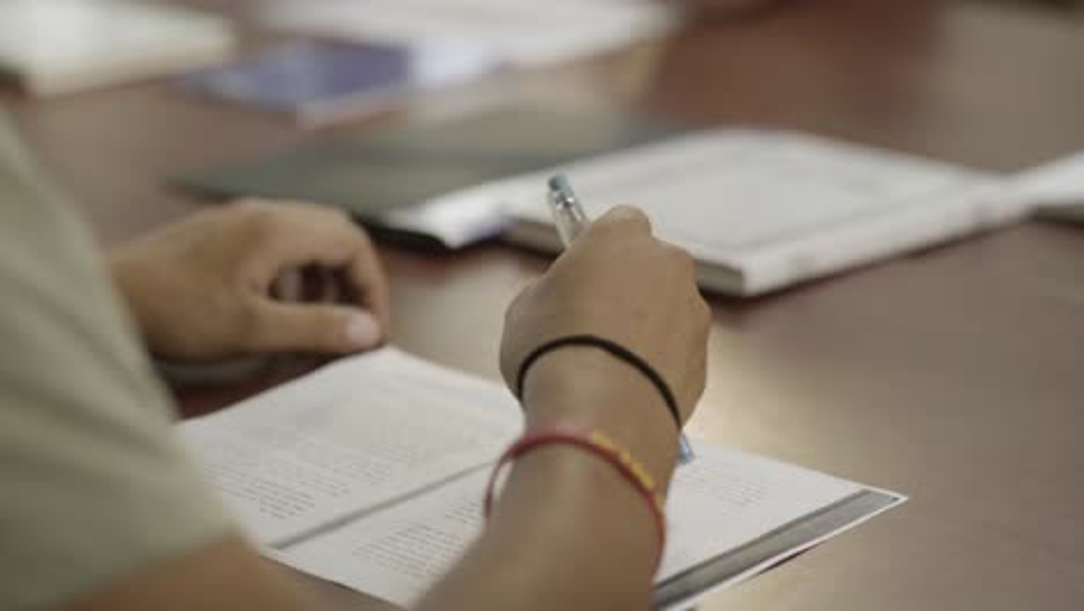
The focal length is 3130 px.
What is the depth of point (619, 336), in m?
1.20
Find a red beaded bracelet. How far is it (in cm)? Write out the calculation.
Position in the image: (601, 452)
Opposite edges: (515, 443), (663, 498)
Span in the image = √((663 - 515)² + (498 - 443)²) = 158 px
Actual span ≈ 5.8 cm
Depth = focal length · actual span / span in the image = 3130 · 5.8 / 158 = 114.9 cm
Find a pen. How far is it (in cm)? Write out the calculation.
Position in the image: (570, 232)
Opposite edges: (550, 179), (689, 461)
Span in the image = √((689 - 550)² + (461 - 179)²) = 314 px
Actual span ≈ 13.5 cm
Depth = focal length · actual span / span in the image = 3130 · 13.5 / 314 = 134.6 cm
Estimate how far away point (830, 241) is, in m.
1.57
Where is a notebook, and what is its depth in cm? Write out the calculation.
Position in the image: (772, 202)
Opposite edges: (475, 193), (1027, 207)
Span in the image = √((1027 - 475)² + (207 - 193)²) = 552 px
Actual span ≈ 29.1 cm
Depth = focal length · actual span / span in the image = 3130 · 29.1 / 552 = 165.0 cm
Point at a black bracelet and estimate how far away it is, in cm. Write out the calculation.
Position in the image: (614, 352)
Opposite edges: (533, 350), (668, 385)
Span in the image = √((668 - 533)² + (385 - 350)²) = 139 px
Actual span ≈ 5.3 cm
Depth = focal length · actual span / span in the image = 3130 · 5.3 / 139 = 119.3 cm
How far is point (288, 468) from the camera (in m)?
1.33
